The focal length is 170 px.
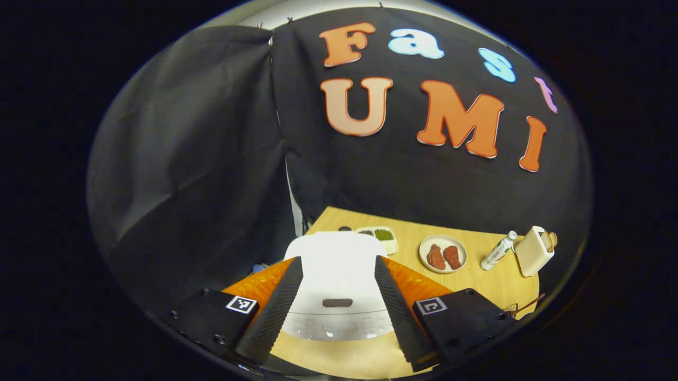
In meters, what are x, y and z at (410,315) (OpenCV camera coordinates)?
(0.038, 0.073, 0.062)

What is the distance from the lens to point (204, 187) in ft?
1.704

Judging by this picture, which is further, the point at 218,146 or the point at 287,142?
the point at 287,142

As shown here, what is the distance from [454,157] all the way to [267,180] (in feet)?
3.107

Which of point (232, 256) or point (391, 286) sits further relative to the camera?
point (232, 256)

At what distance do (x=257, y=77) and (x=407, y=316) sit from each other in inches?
40.90

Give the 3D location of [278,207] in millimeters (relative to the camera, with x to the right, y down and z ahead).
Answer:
(-392, 94, 1056)

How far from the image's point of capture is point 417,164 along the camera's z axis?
660mm

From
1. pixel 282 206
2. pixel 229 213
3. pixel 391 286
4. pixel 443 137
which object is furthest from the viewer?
pixel 282 206

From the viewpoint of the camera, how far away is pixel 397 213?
854mm

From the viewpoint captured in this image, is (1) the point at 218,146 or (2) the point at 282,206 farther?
(2) the point at 282,206

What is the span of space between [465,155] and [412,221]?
474 millimetres

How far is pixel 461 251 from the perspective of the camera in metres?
0.519

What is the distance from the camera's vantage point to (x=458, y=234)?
0.640 metres

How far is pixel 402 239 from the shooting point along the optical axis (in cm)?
65.3

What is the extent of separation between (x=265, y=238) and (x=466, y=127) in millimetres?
1239

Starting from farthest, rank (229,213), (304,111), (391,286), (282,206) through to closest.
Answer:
(282,206) > (304,111) > (229,213) > (391,286)

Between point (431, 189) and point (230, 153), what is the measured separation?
36.24 inches

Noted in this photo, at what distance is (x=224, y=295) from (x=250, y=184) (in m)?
0.827

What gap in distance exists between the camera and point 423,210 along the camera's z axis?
0.760 metres

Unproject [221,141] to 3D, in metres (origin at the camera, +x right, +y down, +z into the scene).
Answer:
(-0.494, -0.257, 0.556)

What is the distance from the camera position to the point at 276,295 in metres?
0.083

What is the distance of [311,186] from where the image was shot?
3.596 ft
